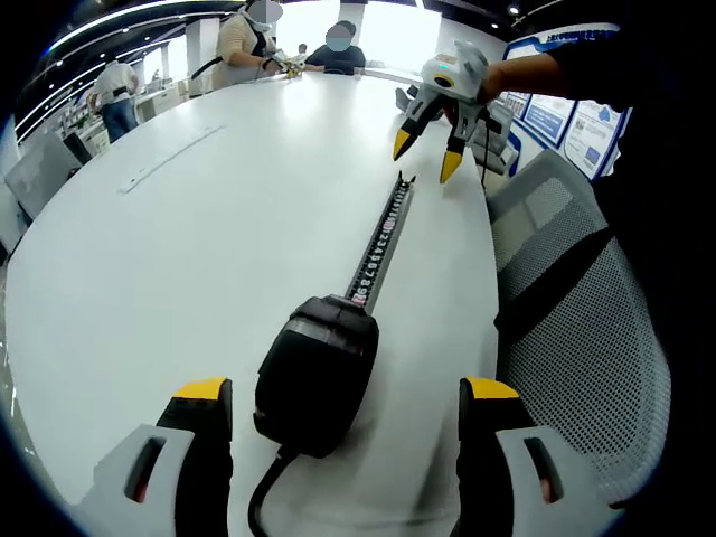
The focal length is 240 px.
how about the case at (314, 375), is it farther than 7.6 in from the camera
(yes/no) no
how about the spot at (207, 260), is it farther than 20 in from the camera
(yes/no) no
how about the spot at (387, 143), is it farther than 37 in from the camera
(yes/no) no
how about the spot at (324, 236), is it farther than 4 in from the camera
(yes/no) yes
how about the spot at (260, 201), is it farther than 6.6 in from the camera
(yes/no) yes
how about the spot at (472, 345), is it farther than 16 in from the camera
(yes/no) no
